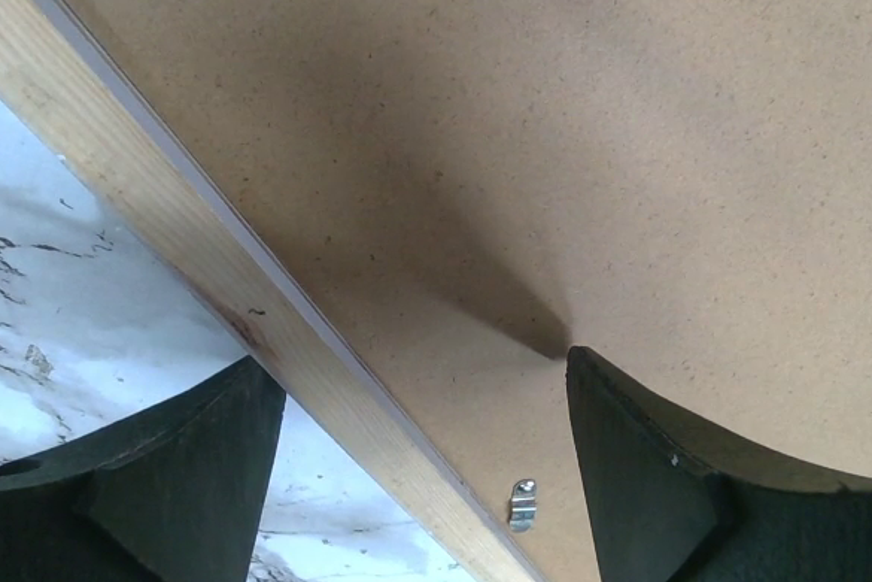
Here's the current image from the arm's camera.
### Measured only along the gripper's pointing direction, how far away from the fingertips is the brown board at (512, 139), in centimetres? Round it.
Approximately 2 centimetres.

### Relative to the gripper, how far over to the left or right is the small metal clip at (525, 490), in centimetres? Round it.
For the small metal clip at (525, 490): 3 centimetres to the right.

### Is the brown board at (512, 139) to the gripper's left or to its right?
Right for the brown board at (512, 139).

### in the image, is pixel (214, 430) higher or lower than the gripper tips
In the image, pixel (214, 430) appears lower than the gripper tips.

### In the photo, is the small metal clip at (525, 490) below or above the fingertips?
In the photo, the small metal clip at (525, 490) is below the fingertips.

